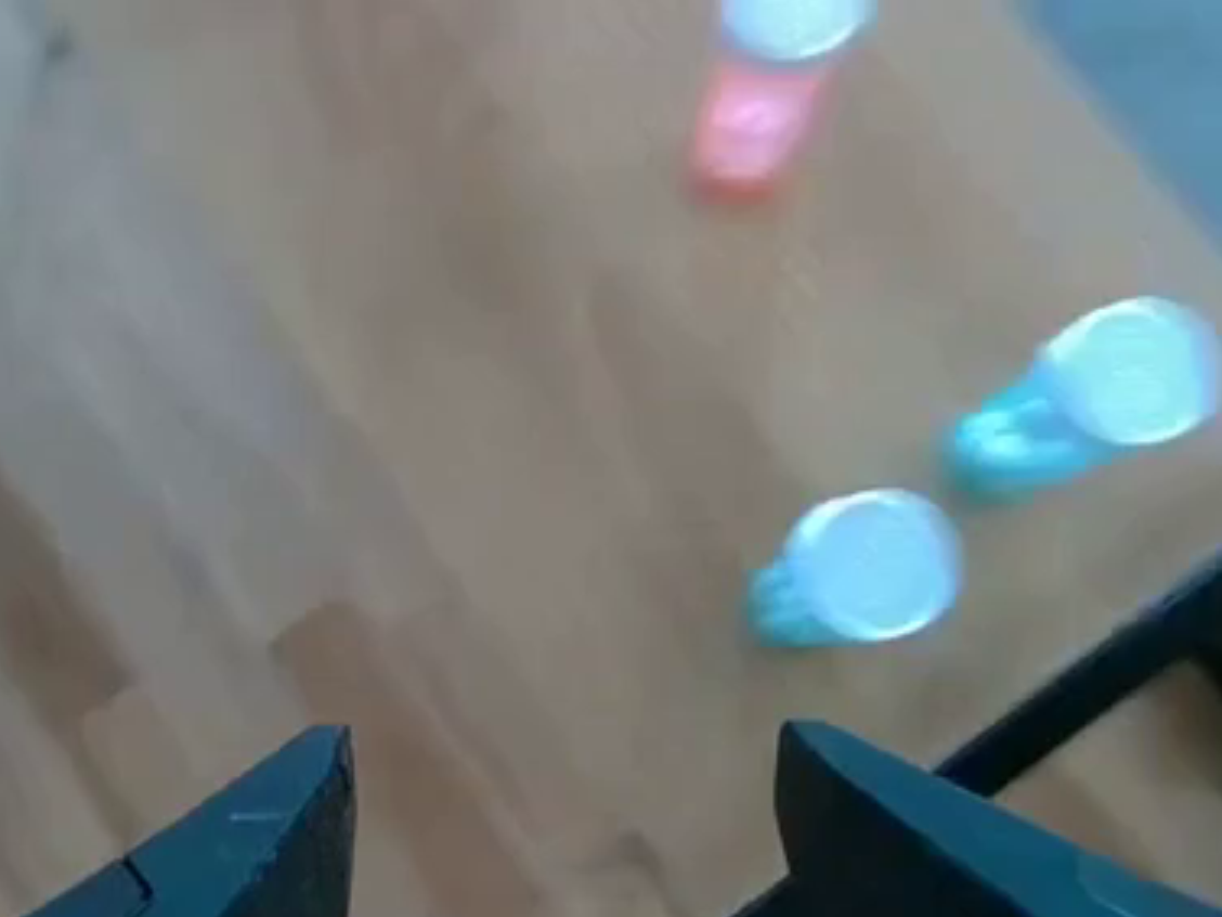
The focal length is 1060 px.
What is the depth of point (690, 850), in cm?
24.1
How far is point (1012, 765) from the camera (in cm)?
21.4
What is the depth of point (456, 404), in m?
0.255
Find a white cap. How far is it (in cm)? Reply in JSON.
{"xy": [1135, 352], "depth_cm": 18.6}
